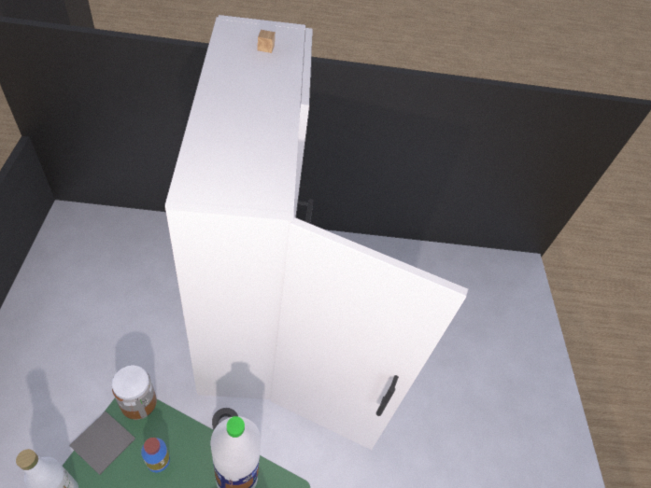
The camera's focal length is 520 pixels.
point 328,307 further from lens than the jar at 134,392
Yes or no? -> no
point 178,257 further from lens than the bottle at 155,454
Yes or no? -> no
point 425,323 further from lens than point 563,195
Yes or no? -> no
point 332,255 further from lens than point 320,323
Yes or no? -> no
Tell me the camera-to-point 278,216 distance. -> Maybe 28.4 inches.
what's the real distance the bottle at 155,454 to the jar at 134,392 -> Straight line: 5.2 inches.
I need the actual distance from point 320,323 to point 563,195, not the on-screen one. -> roughly 34.8 inches
